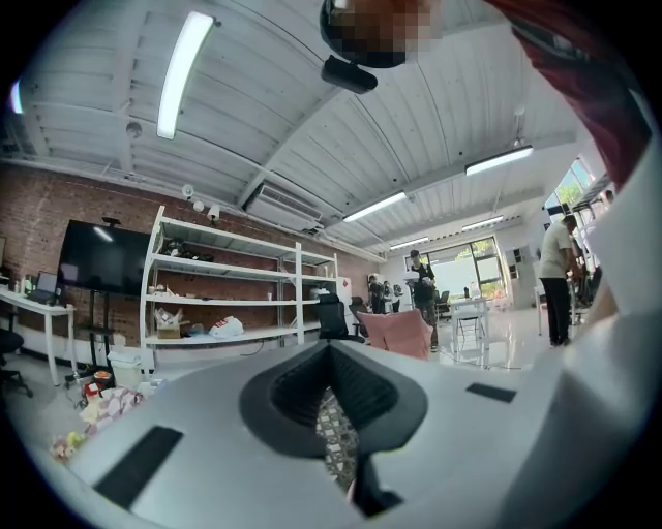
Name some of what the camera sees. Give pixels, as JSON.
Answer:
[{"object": "wall screen", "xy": [97, 258]}]

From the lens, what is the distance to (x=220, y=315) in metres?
1.98

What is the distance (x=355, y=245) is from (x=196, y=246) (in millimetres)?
4331

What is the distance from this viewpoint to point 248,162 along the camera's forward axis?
5.163 feet

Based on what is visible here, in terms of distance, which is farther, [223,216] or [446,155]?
[223,216]

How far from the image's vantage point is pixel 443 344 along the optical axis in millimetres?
2600

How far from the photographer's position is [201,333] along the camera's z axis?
1407 mm

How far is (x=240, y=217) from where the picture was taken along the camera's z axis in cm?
250.3

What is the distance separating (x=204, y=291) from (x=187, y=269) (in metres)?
0.44

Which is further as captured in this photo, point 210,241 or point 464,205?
point 464,205

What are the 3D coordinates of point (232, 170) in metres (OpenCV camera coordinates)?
(-1.456, -1.381, 1.884)

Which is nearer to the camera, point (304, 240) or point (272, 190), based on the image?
point (272, 190)

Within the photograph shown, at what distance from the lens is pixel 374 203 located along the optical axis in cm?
248.1

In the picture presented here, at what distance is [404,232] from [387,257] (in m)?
2.22

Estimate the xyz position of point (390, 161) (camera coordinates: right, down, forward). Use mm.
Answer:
(891, -1523, 1989)

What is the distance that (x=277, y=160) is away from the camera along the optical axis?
65.83 inches

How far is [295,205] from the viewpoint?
2.59m

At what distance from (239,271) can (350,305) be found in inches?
82.82
